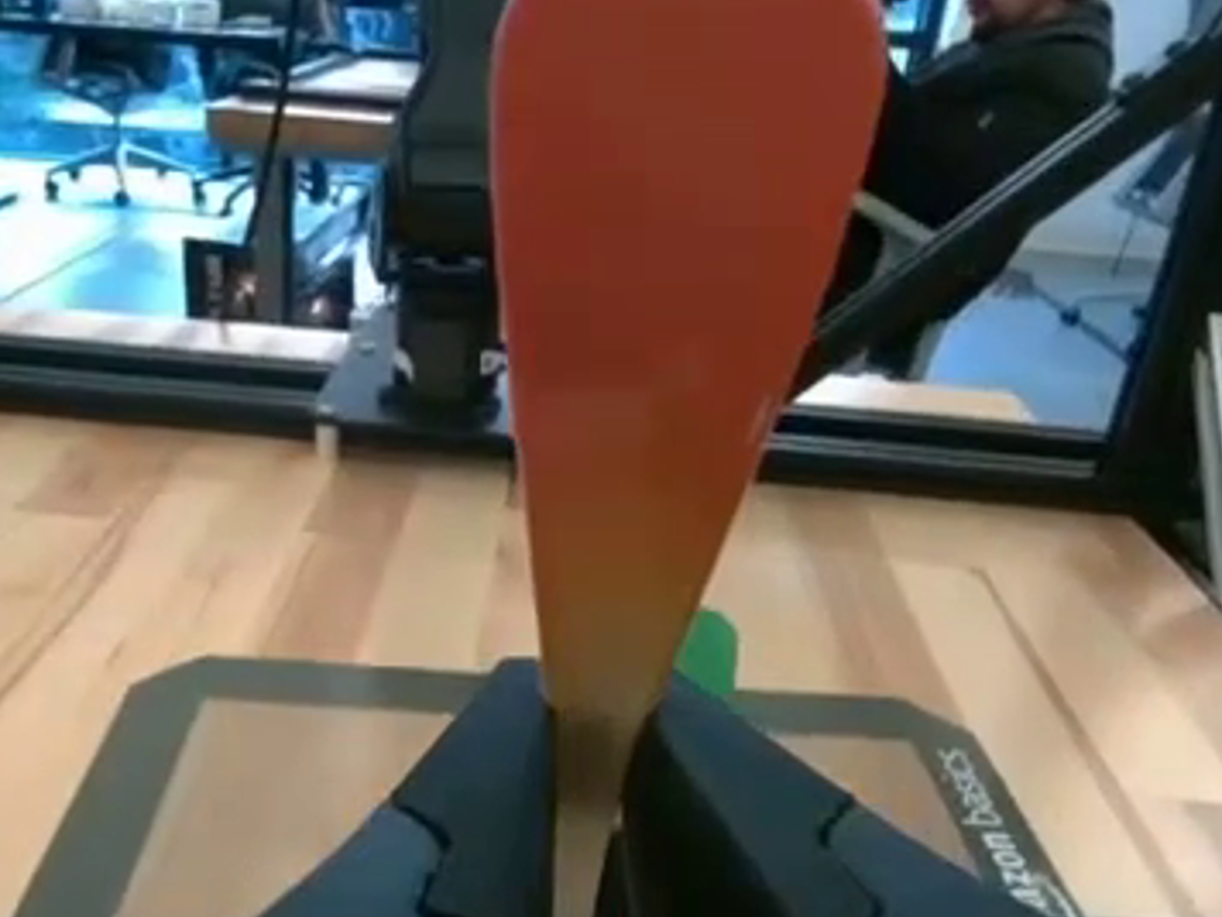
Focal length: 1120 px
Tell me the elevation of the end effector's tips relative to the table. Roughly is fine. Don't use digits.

Seventeen centimetres.

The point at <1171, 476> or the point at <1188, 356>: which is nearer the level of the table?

The point at <1171, 476>.

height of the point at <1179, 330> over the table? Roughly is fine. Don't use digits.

Ten centimetres.

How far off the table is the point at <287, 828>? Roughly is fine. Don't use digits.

Zero centimetres.

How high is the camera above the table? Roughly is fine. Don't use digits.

Twenty-four centimetres.

